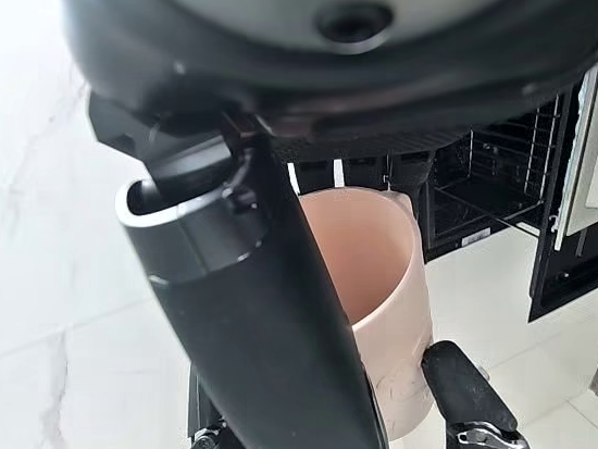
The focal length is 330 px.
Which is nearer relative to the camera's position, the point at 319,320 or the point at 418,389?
the point at 319,320

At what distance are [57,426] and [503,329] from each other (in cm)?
92.2

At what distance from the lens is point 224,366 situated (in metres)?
0.07

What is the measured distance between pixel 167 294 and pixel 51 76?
552 millimetres

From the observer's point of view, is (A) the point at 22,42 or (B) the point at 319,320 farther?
(A) the point at 22,42

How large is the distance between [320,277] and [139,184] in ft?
0.13

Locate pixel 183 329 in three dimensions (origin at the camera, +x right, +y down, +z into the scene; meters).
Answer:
(-0.023, 0.021, 0.065)

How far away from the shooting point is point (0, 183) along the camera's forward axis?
19.05 inches

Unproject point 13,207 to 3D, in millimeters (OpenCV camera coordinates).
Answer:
(-415, -24, 498)

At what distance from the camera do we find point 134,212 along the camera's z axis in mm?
61

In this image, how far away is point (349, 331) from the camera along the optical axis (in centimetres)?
7.8

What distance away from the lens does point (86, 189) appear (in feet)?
1.71

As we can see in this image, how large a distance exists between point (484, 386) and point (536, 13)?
4.78 inches

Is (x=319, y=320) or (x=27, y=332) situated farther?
(x=27, y=332)

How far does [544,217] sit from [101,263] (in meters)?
0.62

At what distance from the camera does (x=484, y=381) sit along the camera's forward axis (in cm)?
11.9

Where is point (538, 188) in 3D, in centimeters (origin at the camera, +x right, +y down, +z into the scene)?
(38.3, -5.7, 50.8)

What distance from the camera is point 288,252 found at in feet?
0.20

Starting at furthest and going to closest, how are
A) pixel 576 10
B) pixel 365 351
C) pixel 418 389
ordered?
pixel 418 389 → pixel 365 351 → pixel 576 10

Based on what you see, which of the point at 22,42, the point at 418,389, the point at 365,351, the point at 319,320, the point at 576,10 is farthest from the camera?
the point at 22,42

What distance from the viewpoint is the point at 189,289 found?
0.06 metres

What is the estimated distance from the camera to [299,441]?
79 mm

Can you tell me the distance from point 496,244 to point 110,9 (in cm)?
64.0
